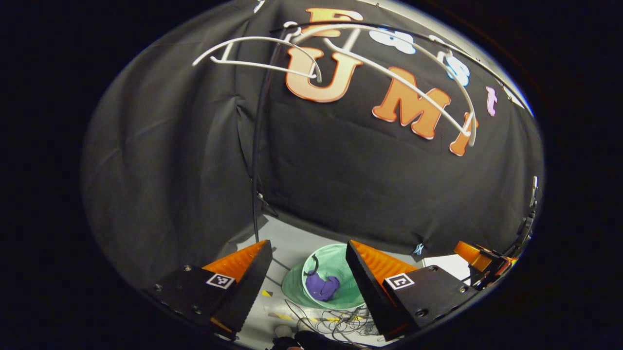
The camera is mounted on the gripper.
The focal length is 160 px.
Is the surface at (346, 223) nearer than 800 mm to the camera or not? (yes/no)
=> No.
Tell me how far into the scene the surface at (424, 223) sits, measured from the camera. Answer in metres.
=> About 0.872 m.
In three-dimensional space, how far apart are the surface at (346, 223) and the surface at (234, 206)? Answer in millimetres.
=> That's roughly 809 mm.
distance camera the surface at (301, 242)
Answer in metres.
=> About 1.141 m from the camera.
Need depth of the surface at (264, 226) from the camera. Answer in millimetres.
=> It's 1191 mm away.
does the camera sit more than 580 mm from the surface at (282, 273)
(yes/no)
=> Yes.
